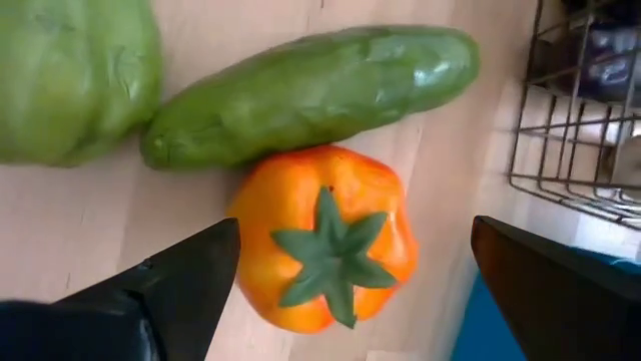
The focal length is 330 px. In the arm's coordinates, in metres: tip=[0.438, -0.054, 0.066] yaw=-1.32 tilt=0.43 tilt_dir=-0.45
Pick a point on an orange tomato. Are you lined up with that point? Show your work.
Orange tomato: pixel (326, 241)
Where the gripper would land: (343, 232)
Error right in the image ≈ -0.006 m
Error up in the image ≈ -0.004 m
Image right, in the arm's axes = (cos(yaw), sin(yaw)) = (cos(-1.32), sin(-1.32)) = (0.248, -0.969)
Image up, in the arm's axes = (-sin(yaw), cos(yaw)) = (0.969, 0.248)
Move = error right × image right + error up × image up = -0.006 × (0.248, -0.969) + (-0.004) × (0.969, 0.248) = (-0.005, 0.005) m
Target = tip + move = (0.438, -0.054) + (-0.005, 0.005) = (0.433, -0.049) m
Length of the move = √((-0.005)² + 0.005²) = 0.007 m
Lined up (within 0.02 m)? 0.007 < 0.02, so yes
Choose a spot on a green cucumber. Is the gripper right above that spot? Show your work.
Green cucumber: pixel (311, 95)
Where the gripper would land: (343, 232)
Error right in the image ≈ -0.006 m
Error up in the image ≈ 0.052 m
Image right, in the arm's axes = (cos(yaw), sin(yaw)) = (cos(-1.32), sin(-1.32)) = (0.248, -0.969)
Image up, in the arm's axes = (-sin(yaw), cos(yaw)) = (0.969, 0.248)
Move = error right × image right + error up × image up = -0.006 × (0.248, -0.969) + 0.052 × (0.969, 0.248) = (0.049, 0.019) m
Target = tip + move = (0.438, -0.054) + (0.049, 0.019) = (0.487, -0.035) m
Length of the move = √(0.049² + 0.019²) = 0.053 m
Lined up (within 0.02 m)? 0.053 ≥ 0.02, so no
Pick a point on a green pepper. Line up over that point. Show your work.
Green pepper: pixel (70, 74)
Where the gripper would land: (343, 232)
Error right in the image ≈ -0.085 m
Error up in the image ≈ 0.051 m
Image right, in the arm's axes = (cos(yaw), sin(yaw)) = (cos(-1.32), sin(-1.32)) = (0.248, -0.969)
Image up, in the arm's axes = (-sin(yaw), cos(yaw)) = (0.969, 0.248)
Move = error right × image right + error up × image up = -0.085 × (0.248, -0.969) + 0.051 × (0.969, 0.248) = (0.028, 0.095) m
Target = tip + move = (0.438, -0.054) + (0.028, 0.095) = (0.466, 0.041) m
Length of the move = √(0.028² + 0.095²) = 0.099 m
Lined up to begin with (within 0.02 m)? 0.099 ≥ 0.02, so no
